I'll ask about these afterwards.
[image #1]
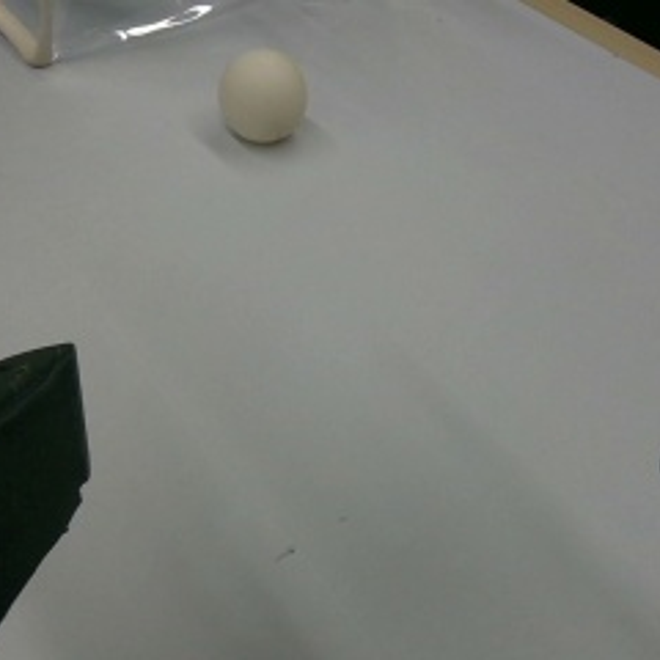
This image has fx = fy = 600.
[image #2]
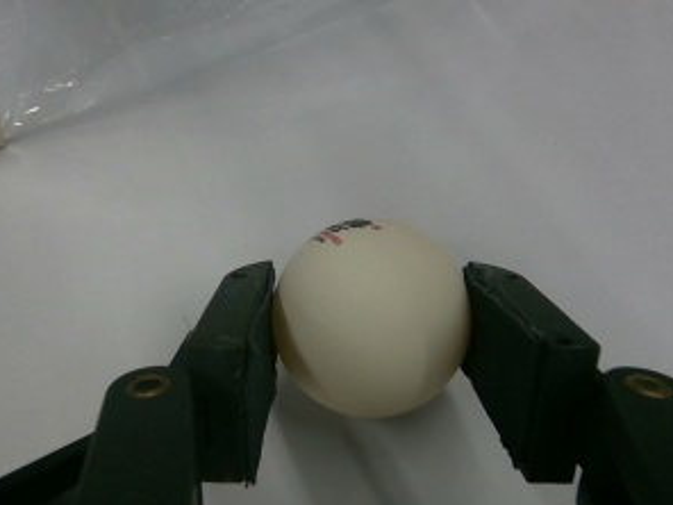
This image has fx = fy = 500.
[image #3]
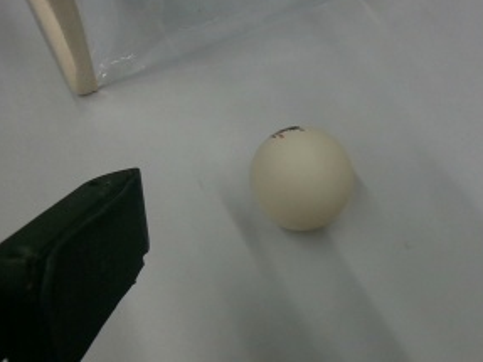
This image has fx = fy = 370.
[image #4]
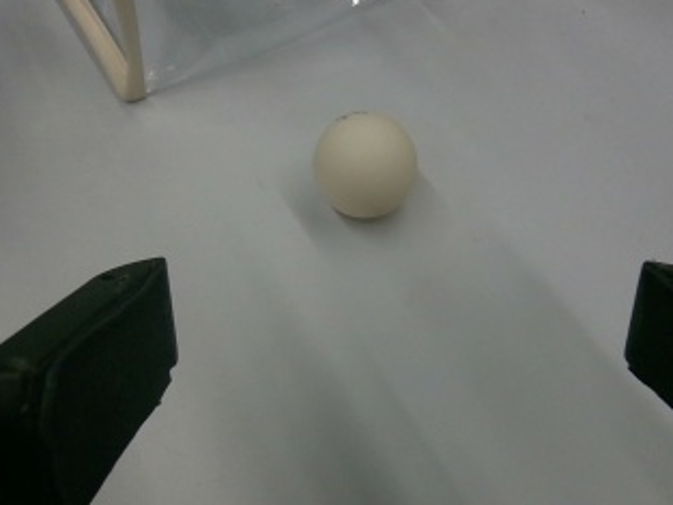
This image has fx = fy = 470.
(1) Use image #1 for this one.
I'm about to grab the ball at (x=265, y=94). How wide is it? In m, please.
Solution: 0.039 m
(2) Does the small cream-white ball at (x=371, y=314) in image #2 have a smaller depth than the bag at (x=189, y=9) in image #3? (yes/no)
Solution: yes
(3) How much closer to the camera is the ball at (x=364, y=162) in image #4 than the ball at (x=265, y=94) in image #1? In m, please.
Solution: 0.092 m
